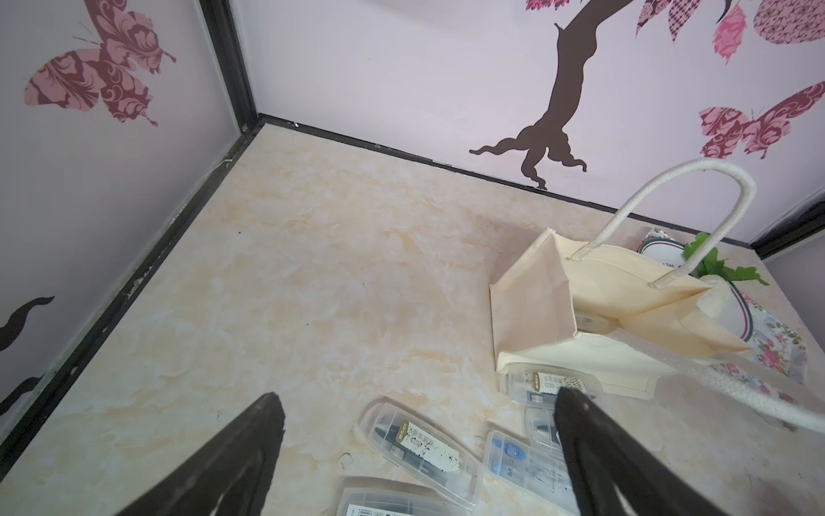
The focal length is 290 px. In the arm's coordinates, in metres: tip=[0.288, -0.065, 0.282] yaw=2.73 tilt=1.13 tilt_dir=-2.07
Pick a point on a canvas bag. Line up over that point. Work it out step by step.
Canvas bag: pixel (597, 278)
Where the gripper would land: (368, 461)
Error right in the image ≈ 0.292 m
Error up in the image ≈ 0.194 m
Image right, in the arm's axes = (cos(yaw), sin(yaw)) = (cos(2.73), sin(2.73)) = (-0.916, 0.400)
Image up, in the arm's axes = (-sin(yaw), cos(yaw)) = (-0.400, -0.916)
Move = error right × image right + error up × image up = 0.292 × (-0.916, 0.400) + 0.194 × (-0.400, -0.916) = (-0.345, -0.061) m
Goal = tip + move = (0.288, -0.065) + (-0.345, -0.061) = (-0.057, -0.126) m
Length of the move = √((-0.345)² + (-0.061)²) = 0.350 m
Lined up before the move (within 0.02 m)? 0.350 ≥ 0.02, so no
